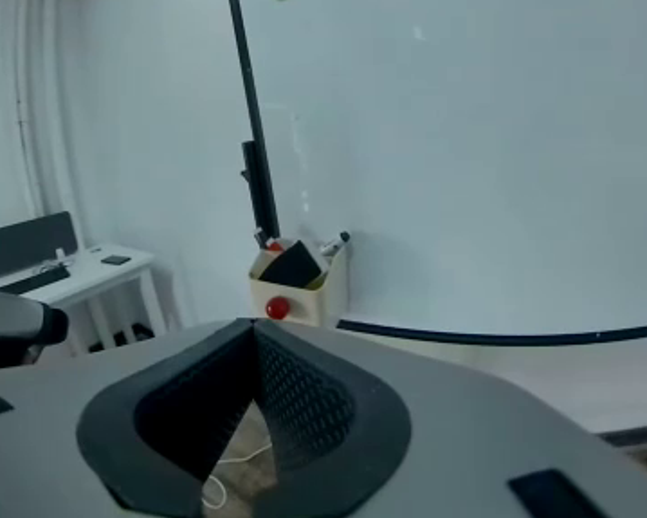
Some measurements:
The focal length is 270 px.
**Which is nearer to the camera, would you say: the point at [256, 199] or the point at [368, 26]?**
point at [368, 26]

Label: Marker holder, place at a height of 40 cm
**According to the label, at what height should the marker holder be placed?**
40 cm

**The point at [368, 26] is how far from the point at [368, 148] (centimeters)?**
15.9

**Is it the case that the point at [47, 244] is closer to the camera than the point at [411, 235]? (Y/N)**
N

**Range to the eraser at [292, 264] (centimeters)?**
35.8

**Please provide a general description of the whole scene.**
The view shows a room with a large whiteboard edged in black, with a cream holder containing markers and other items attached near its lower edge. A small white table with dark objects on it stands to the left. A grey surface with a dark-rimmed opening fills the foreground.

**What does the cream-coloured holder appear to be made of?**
Plastic

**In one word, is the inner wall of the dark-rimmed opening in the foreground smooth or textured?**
Textured

